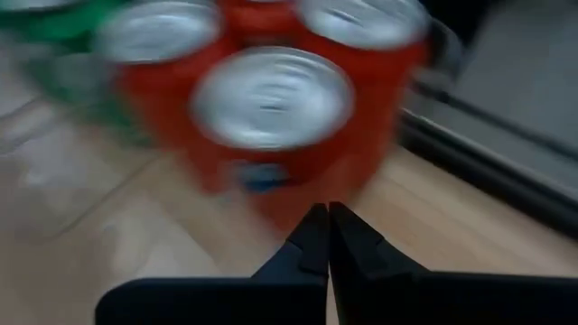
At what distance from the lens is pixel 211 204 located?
0.230m

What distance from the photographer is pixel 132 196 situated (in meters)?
0.241

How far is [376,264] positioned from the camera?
2.45 inches

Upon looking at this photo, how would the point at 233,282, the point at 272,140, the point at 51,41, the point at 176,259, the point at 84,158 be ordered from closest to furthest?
1. the point at 233,282
2. the point at 272,140
3. the point at 51,41
4. the point at 176,259
5. the point at 84,158

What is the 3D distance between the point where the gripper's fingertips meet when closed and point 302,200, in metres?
0.023

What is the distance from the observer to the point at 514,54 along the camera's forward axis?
0.993 feet

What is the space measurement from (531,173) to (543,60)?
0.504ft

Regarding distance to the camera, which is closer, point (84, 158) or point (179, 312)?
point (179, 312)

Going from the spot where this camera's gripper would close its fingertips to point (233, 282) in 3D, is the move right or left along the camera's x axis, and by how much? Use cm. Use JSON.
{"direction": "left", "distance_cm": 1.8}

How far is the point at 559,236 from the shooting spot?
0.646 ft

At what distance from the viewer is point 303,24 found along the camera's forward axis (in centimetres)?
14.1

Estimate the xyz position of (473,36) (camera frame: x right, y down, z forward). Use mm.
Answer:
(199, -140, 319)

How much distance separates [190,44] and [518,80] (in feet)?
0.999

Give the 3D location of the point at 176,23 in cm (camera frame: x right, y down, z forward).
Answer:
(-5.8, -7.1, 14.6)

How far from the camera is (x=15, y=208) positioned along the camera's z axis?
0.801 ft

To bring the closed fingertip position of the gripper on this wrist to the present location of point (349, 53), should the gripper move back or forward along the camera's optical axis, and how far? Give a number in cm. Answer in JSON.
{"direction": "forward", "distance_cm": 2.3}

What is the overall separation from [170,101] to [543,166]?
0.871 feet

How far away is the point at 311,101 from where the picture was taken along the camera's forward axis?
112 mm

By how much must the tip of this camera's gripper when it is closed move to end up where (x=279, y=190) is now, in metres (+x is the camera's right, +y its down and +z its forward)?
(-0.016, -0.008, 0.007)

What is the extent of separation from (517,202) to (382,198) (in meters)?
0.096

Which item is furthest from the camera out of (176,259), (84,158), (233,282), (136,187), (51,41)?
(84,158)

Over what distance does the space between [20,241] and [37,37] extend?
159 mm

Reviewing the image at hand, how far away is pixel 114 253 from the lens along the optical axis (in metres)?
0.215

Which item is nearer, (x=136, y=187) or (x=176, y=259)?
(x=176, y=259)

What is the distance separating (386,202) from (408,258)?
16.2 centimetres

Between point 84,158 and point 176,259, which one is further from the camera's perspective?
point 84,158

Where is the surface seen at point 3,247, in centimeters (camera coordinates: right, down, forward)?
(-22.3, 6.4, 22.5)
